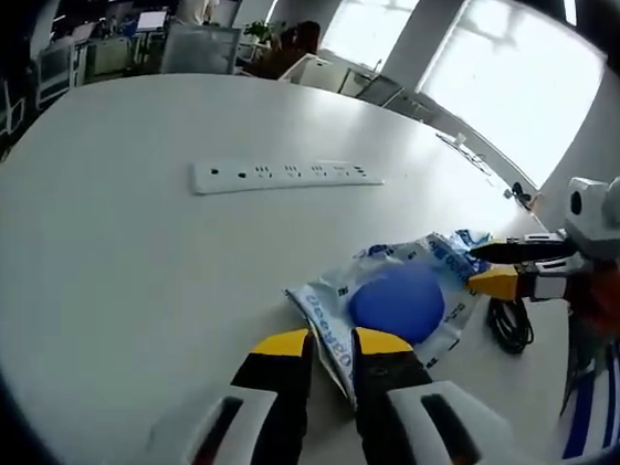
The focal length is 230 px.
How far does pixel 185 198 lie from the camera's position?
0.214 meters

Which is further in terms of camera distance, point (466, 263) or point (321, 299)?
point (466, 263)

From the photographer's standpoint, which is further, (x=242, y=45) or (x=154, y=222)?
(x=242, y=45)

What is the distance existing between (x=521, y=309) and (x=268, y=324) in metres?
0.374

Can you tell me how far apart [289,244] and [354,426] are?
6.60 inches

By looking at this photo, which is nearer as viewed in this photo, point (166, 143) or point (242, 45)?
point (166, 143)

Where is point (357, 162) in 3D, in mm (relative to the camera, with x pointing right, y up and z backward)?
(83, 124, -395)

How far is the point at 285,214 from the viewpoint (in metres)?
0.245

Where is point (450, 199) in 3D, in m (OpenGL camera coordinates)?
(0.316, 0.075, -0.454)

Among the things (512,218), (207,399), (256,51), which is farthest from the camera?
(256,51)

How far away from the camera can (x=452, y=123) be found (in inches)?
73.79

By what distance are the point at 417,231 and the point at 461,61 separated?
8.704 feet

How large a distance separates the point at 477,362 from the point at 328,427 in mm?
185

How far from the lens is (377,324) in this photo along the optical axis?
17.2 centimetres

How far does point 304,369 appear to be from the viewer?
3.21 inches

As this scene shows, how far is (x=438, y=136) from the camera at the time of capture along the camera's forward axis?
1086 mm

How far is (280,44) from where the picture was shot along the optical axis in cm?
142.8

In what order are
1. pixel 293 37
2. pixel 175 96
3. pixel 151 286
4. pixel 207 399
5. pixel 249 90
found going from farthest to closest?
1. pixel 293 37
2. pixel 249 90
3. pixel 175 96
4. pixel 151 286
5. pixel 207 399

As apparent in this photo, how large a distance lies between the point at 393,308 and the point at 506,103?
2.491 meters

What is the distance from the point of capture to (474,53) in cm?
141.5

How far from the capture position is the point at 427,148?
2.370 feet

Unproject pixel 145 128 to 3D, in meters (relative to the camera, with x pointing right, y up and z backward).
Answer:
(-0.266, 0.160, -0.273)

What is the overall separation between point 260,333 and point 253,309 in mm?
19
